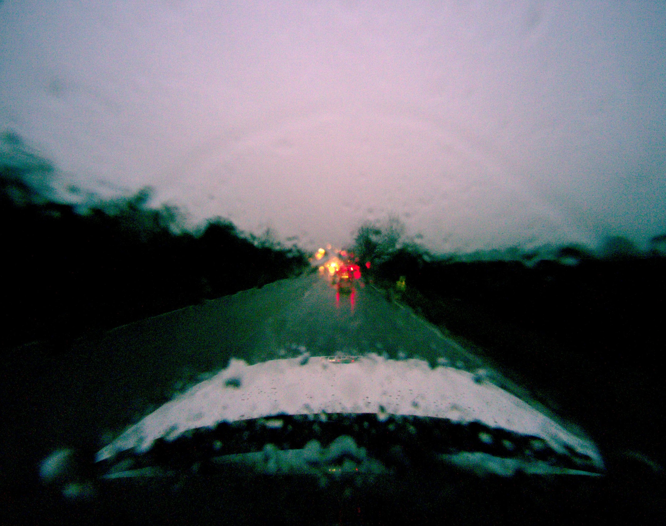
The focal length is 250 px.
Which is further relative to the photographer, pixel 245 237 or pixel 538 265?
pixel 245 237

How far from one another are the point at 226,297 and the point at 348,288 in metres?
9.03

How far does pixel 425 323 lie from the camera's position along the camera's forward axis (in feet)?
20.5

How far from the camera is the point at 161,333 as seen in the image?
18.9ft

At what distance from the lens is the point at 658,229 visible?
5370 mm

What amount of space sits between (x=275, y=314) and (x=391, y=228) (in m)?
28.5

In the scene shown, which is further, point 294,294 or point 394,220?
point 394,220

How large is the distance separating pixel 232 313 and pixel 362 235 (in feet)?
136

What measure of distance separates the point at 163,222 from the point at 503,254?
18.8 meters

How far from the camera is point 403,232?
3313cm

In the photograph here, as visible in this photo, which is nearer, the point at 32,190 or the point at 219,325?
the point at 219,325

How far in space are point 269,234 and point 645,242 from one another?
1415 inches

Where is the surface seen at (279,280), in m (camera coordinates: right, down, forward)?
(-5.40, 1.79, 23.33)

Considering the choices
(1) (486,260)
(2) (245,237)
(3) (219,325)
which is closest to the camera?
(3) (219,325)

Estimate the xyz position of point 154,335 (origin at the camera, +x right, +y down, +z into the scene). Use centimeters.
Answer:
(-410, 164, 559)

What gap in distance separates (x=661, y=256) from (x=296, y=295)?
11.5 metres

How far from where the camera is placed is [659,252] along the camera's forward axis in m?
4.93

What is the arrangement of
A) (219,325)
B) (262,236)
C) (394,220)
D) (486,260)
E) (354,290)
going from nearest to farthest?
(219,325) < (486,260) < (354,290) < (394,220) < (262,236)

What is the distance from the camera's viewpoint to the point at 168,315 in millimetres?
8123

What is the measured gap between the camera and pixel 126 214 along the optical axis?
557 inches

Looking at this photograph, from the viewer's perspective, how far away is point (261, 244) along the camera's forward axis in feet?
116

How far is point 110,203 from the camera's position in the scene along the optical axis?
15.6m

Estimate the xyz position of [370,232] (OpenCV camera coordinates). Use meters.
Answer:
(6.30, -5.48, 47.30)
